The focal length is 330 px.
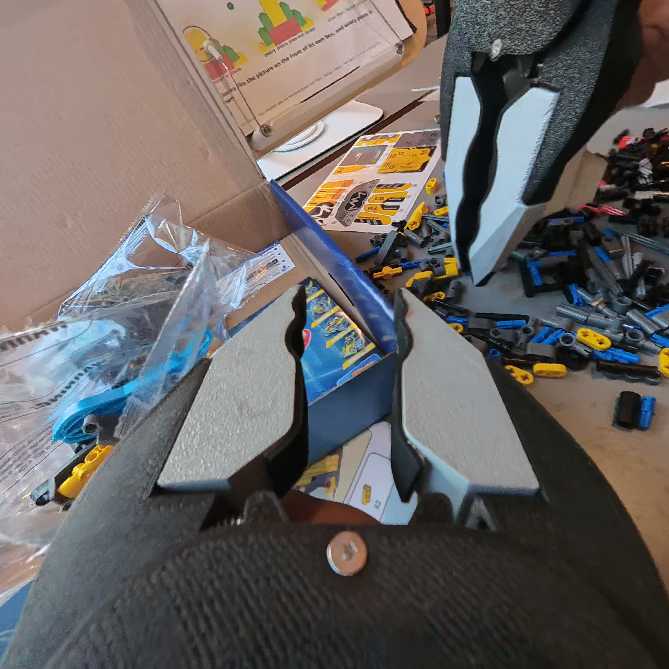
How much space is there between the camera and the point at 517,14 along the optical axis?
0.369 ft

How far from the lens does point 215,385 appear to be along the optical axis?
87 mm

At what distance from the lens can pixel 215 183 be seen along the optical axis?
300mm

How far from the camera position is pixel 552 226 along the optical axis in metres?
0.227

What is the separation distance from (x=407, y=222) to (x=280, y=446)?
0.259 m

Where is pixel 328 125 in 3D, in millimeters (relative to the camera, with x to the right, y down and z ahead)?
(-9, -309, 476)

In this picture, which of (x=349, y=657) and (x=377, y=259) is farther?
(x=377, y=259)

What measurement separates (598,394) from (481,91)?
159 millimetres

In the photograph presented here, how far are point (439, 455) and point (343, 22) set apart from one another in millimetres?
466

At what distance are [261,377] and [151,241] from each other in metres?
0.240

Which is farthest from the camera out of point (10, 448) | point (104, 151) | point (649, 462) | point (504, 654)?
point (104, 151)

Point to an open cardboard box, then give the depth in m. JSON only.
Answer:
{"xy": [63, 119], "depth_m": 0.273}

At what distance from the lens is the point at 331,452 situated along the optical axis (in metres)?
0.195

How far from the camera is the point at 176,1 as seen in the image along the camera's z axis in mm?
302

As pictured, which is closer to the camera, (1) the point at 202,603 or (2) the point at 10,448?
(1) the point at 202,603

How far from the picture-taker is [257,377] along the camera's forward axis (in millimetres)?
89

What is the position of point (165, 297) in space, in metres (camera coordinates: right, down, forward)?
(-0.136, -0.031, 0.274)

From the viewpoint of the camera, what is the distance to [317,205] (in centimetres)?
36.3
